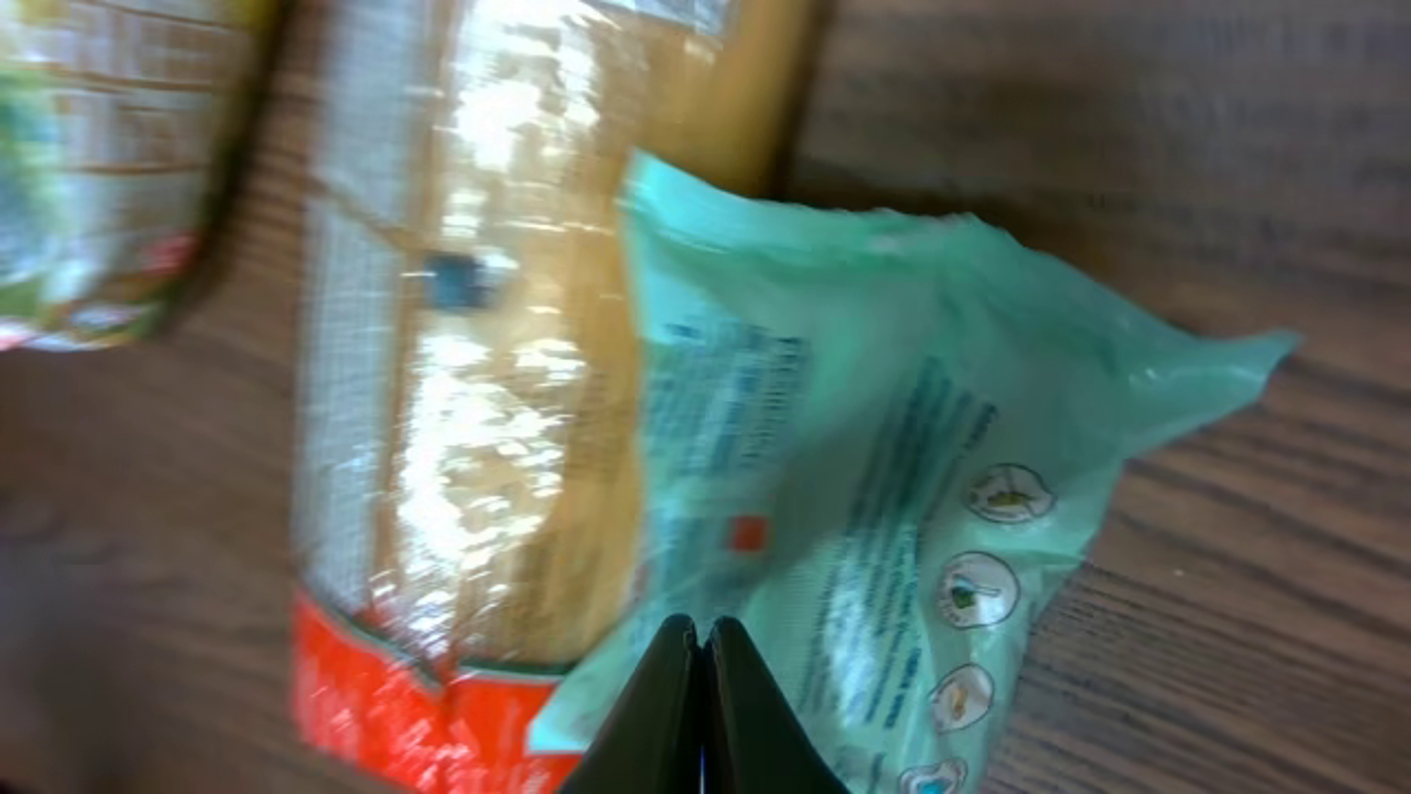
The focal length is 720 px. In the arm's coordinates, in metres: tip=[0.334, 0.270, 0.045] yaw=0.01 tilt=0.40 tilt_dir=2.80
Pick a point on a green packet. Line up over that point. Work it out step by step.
Green packet: pixel (913, 389)
Going straight down, the gripper lands at: (721, 619)
Error right in the image ~ 0.023 m
Error up in the image ~ 0.035 m
Image right, in the arm's axes = (cos(yaw), sin(yaw)) = (cos(0.01), sin(0.01)) = (1.000, 0.010)
Image up, in the arm's axes = (-sin(yaw), cos(yaw)) = (-0.010, 1.000)
Move = error right * image right + error up * image up = 0.023 * (1.000, 0.010) + 0.035 * (-0.010, 1.000) = (0.023, 0.035) m
Goal = tip + move = (0.334, 0.270) + (0.023, 0.035) = (0.357, 0.305) m
Length of the move = sqrt(0.023**2 + 0.035**2) = 0.042 m
Lined up already (within 0.02 m)? 0.042 >= 0.02, so no
